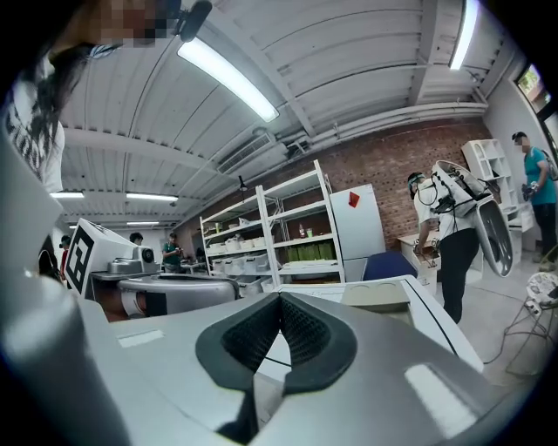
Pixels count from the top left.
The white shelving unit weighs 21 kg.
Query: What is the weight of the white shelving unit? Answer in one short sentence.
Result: The white shelving unit weighs 21 kg.
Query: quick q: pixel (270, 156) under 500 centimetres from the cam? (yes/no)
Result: Yes
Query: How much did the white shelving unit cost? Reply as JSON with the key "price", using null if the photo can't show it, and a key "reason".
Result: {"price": null, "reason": "The photo does not show what the shelving unit cost."}
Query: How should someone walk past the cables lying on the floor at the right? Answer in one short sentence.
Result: Step carefully around the cables so you don't trip on them or pull them loose.
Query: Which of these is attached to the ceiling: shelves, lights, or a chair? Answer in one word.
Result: Lights
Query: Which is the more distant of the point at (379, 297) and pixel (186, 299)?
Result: The point at (379, 297)
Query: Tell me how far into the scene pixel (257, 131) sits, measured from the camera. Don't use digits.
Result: One hundred forty-eight centimetres
